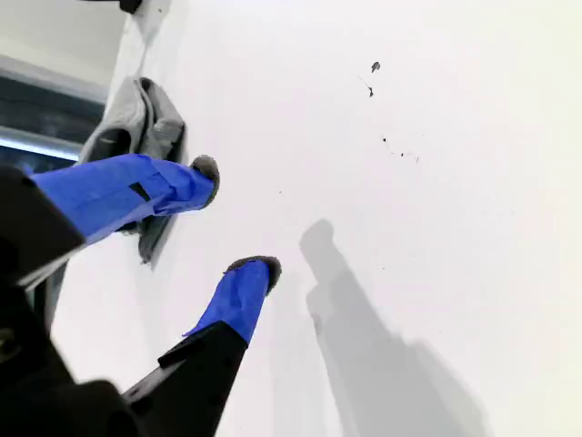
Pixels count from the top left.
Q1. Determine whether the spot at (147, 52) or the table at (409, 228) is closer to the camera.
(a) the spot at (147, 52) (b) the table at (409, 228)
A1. (b) the table at (409, 228)

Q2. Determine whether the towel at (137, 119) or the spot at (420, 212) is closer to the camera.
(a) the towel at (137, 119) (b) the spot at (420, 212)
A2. (b) the spot at (420, 212)

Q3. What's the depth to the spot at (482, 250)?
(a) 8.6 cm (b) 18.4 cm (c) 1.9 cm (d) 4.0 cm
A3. (a) 8.6 cm

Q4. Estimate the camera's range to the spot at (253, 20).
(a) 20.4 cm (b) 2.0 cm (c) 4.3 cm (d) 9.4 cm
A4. (a) 20.4 cm

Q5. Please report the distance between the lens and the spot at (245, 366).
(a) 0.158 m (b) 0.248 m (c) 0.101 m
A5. (a) 0.158 m

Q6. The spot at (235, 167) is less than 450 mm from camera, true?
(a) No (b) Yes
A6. (b) Yes

